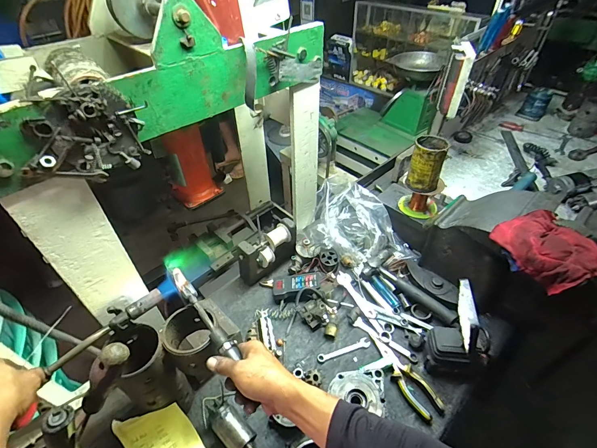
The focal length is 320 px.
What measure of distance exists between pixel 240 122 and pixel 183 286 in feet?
2.583

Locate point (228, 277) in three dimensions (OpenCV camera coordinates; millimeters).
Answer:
(-249, 189, 1134)

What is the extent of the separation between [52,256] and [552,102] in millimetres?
2047

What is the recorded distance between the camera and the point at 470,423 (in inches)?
58.67

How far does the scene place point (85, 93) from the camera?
49.3 cm

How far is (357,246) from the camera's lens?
93.1cm

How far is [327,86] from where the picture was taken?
213.5 cm

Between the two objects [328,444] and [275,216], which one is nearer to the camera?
[328,444]

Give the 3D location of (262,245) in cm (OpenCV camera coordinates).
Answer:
(-9.1, 5.4, 81.9)

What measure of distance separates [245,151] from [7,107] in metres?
0.848

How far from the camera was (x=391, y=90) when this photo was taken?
1.809 metres

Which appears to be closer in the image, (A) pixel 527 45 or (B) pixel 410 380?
(B) pixel 410 380

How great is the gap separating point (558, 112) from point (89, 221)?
197.2 cm

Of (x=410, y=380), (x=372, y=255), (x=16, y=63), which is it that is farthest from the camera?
(x=372, y=255)

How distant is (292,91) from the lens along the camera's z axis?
0.870m

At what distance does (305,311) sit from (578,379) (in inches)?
55.93

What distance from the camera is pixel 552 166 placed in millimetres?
1243

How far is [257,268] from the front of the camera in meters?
0.847

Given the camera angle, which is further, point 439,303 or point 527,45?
point 527,45

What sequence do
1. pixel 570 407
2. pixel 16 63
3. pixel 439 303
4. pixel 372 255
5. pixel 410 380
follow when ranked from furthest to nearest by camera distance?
1. pixel 570 407
2. pixel 372 255
3. pixel 439 303
4. pixel 410 380
5. pixel 16 63

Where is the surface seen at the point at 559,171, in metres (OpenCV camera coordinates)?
(0.978, -0.198, 1.206)

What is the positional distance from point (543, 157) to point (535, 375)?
0.965 meters

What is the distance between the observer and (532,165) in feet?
4.009
